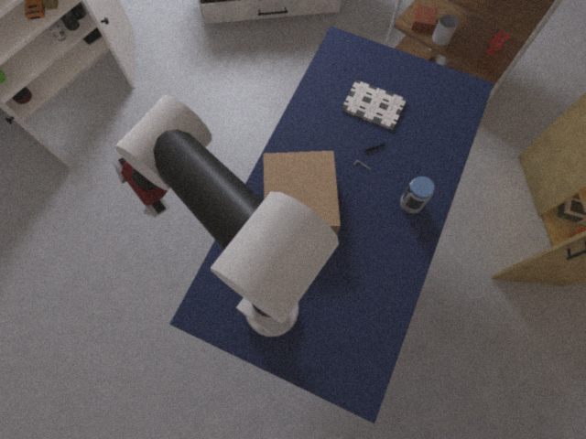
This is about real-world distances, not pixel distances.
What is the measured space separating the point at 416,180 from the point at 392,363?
471 mm

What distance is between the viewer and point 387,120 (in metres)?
1.28

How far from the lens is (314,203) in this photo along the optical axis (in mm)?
1109

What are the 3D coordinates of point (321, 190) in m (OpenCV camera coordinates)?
(0.077, -0.077, 1.121)

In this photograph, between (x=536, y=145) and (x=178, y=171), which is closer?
(x=178, y=171)

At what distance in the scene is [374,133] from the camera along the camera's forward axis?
4.202 ft

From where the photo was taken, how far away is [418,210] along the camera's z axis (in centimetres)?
117.3

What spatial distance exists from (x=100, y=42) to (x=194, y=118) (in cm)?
193.8

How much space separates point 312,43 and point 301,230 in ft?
6.62

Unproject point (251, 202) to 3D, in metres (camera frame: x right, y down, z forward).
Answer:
(-0.050, -0.021, 0.509)

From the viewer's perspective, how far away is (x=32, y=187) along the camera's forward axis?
1946 millimetres

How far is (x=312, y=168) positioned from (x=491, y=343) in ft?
3.76

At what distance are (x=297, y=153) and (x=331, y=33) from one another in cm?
52.4

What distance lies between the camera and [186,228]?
1.88 meters

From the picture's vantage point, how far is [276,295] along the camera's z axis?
17.27 inches

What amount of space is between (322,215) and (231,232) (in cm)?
62.5

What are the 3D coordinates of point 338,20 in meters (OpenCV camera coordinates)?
(0.246, -1.083, 2.284)

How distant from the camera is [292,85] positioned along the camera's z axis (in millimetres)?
2140

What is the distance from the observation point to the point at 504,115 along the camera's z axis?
6.827ft

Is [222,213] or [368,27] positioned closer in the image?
[222,213]

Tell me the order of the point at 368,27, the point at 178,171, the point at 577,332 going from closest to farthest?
1. the point at 178,171
2. the point at 577,332
3. the point at 368,27

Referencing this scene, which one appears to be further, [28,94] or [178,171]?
[28,94]

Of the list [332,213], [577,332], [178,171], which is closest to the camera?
[178,171]
